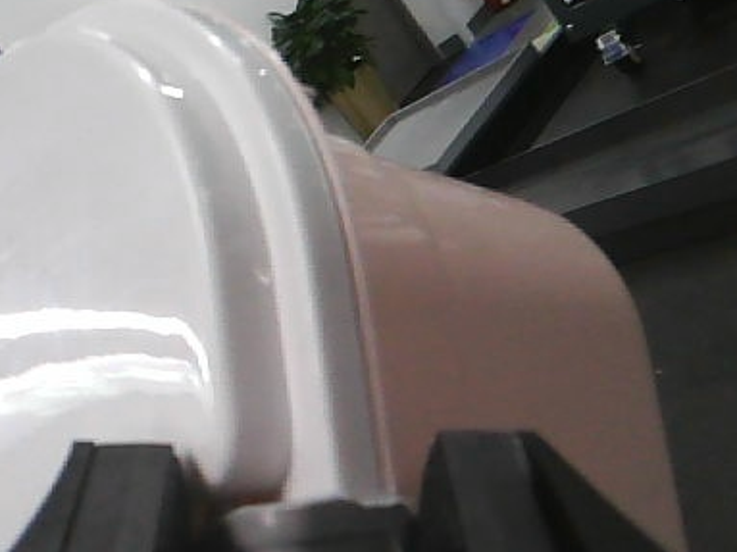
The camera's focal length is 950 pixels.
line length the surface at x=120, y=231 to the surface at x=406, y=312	4.9 cm
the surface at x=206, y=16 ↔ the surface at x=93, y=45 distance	2.2 cm
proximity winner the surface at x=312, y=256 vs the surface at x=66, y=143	the surface at x=312, y=256
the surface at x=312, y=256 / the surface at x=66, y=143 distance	6.2 cm
